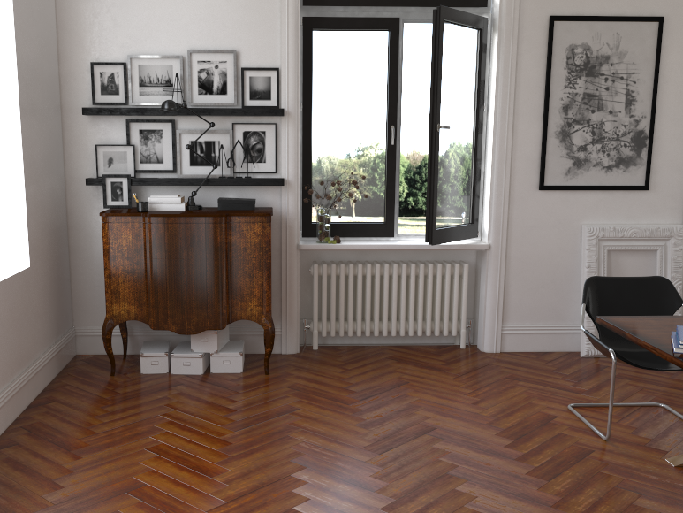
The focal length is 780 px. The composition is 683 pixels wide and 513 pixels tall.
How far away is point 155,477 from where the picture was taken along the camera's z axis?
392cm

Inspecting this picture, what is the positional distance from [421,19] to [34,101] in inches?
120

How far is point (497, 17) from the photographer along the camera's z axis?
20.5 ft

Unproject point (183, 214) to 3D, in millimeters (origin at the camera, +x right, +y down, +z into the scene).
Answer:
(-1113, -295, 5486)

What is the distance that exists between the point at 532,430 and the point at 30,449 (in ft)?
9.61

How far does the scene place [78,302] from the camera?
20.3 feet

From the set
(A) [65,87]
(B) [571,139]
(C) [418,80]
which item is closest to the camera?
(A) [65,87]

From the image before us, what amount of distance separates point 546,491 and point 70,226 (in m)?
4.12

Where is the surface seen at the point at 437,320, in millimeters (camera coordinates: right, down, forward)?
(806, 540, 6605)

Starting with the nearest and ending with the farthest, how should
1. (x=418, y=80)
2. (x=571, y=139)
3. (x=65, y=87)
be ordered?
(x=65, y=87)
(x=571, y=139)
(x=418, y=80)

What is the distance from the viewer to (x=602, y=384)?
5704 mm

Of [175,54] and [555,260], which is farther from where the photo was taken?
[555,260]

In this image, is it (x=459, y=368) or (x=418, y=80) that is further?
(x=418, y=80)

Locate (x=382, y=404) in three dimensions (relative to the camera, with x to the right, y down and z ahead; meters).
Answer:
(0.27, 0.98, 5.15)

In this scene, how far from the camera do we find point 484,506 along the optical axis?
12.1 feet

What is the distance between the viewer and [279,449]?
4333 mm

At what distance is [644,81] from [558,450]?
3321 mm

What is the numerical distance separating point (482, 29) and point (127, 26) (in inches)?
109

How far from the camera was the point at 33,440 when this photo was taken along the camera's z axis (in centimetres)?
438

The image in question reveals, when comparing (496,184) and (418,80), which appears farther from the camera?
(418,80)

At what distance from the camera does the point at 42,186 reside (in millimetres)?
5473

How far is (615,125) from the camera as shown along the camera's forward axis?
6.38 metres

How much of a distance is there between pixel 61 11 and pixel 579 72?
399 centimetres
